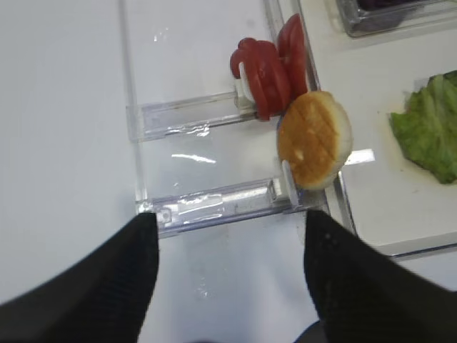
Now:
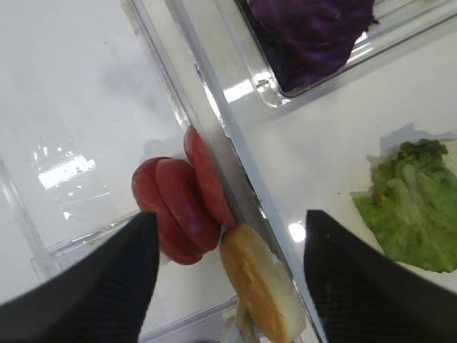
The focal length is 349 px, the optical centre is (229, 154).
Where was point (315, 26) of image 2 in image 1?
out of view
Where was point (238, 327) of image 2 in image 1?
[289, 166]
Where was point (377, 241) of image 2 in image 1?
[403, 149]
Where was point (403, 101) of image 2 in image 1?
[433, 60]
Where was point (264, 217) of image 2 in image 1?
hidden
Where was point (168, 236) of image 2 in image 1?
[259, 75]
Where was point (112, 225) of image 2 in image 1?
[196, 98]
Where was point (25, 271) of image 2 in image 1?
[114, 116]
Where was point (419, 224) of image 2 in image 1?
[439, 130]
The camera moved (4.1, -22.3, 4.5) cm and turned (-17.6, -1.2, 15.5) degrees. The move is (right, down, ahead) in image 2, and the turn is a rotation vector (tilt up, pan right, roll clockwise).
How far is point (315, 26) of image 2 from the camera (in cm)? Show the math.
Match in image 1: out of view, so can't triangulate
Estimated depth ≈ 24.6 cm
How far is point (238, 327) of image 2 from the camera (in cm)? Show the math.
Match in image 1: (289, 166)
Lens distortion: small
With the camera's turn undone = (289, 166) rotated by (17.6, 1.2, -15.5) degrees = (285, 39)
Disparity in y = 39 - 327 = -288 px
Pixels from centre = 39 - 154 = -115 px
Depth = (focal length × move down - pixels from centre × move ahead) / disparity = (349 × (-22.3) - (-115) × 4.5) / (-288) = (-7782.7 - (-517.5)) / (-288) = -7265.2 / (-288) = 25.2 cm
